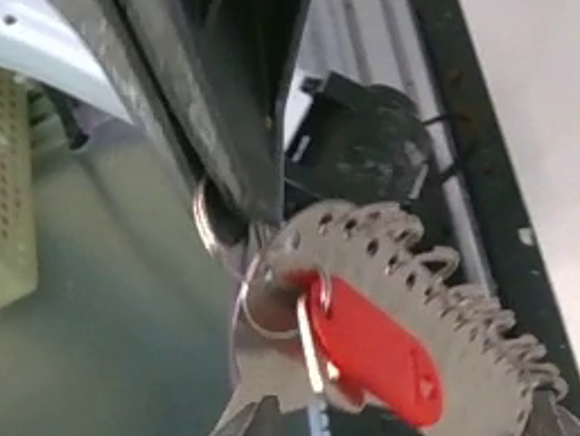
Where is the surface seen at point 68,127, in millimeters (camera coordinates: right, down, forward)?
(-181, -73, 851)

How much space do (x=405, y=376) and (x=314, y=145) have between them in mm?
303

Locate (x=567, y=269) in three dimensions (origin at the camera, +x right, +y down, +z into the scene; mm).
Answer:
(165, 31, 563)

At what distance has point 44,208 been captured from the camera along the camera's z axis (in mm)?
828

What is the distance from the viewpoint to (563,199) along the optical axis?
1.932 feet

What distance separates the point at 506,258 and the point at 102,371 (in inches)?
11.74

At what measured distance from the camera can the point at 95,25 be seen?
0.604ft

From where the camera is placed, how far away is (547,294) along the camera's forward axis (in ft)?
1.842

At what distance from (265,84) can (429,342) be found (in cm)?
6.6

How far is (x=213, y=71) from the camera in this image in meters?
0.185

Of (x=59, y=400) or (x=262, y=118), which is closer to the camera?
(x=262, y=118)

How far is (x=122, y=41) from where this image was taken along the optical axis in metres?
0.183

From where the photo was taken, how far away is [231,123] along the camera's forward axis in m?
0.185

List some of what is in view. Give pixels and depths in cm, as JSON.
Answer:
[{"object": "keys", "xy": [438, 335], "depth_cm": 21.5}]

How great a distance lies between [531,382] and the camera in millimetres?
242

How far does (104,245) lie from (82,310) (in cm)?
5.6
